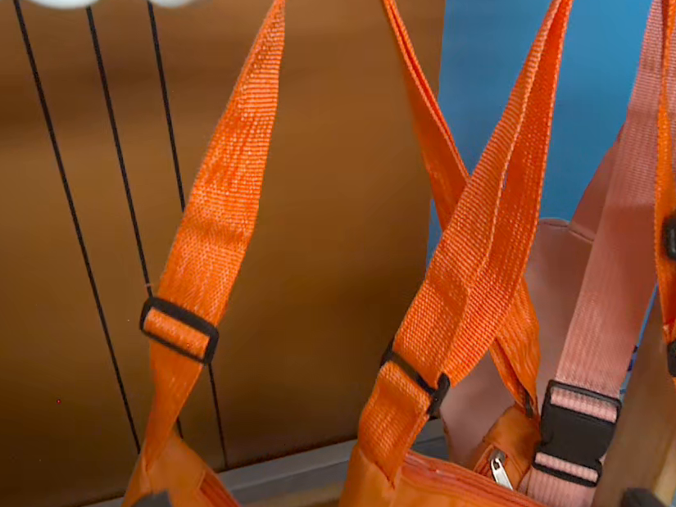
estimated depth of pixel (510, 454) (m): 0.359
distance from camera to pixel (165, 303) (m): 0.217
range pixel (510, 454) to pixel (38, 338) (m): 0.362
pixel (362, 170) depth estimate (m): 0.445
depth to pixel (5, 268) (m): 0.425
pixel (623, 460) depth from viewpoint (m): 0.351
